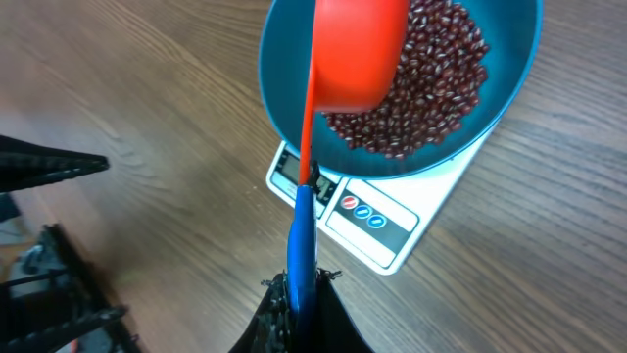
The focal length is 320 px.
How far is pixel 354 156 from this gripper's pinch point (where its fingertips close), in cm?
14.0

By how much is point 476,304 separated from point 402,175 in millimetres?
145

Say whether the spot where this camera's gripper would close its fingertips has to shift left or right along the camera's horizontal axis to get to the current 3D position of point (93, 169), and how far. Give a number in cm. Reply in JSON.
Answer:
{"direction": "left", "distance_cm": 14.6}

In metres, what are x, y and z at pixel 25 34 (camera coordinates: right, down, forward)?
(-0.552, -0.271, 0.612)

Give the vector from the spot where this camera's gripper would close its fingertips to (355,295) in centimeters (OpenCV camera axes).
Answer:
(4.1, 7.5, 19.6)

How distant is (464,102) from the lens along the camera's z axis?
213mm

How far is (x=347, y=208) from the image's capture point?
0.279m

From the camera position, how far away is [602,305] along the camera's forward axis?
0.695 ft

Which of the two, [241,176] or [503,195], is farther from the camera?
[241,176]

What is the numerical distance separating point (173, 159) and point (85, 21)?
32.5 centimetres

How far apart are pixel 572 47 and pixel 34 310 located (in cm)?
61.7

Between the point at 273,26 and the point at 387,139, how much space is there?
11.5 cm

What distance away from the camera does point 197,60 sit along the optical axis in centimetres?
39.8

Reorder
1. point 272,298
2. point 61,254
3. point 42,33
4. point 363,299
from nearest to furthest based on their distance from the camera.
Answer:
point 272,298 < point 363,299 < point 61,254 < point 42,33

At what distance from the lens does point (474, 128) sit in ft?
0.619

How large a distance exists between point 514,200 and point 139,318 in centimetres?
46.1

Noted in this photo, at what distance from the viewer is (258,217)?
0.344 meters

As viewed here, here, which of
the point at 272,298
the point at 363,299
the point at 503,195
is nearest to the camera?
the point at 272,298

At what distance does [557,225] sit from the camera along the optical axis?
22.4 cm

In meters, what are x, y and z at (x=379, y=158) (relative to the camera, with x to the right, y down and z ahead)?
(0.048, -0.012, 0.224)

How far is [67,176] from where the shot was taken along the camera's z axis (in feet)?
0.701

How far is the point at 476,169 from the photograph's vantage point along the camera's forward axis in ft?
0.819

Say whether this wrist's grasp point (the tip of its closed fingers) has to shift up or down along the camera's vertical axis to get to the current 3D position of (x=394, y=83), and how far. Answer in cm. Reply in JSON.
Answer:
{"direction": "up", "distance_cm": 9.9}

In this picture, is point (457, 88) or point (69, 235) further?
point (69, 235)

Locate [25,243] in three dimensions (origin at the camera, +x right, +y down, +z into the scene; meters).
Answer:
(-0.506, 0.122, 0.560)

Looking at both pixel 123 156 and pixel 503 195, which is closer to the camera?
pixel 503 195
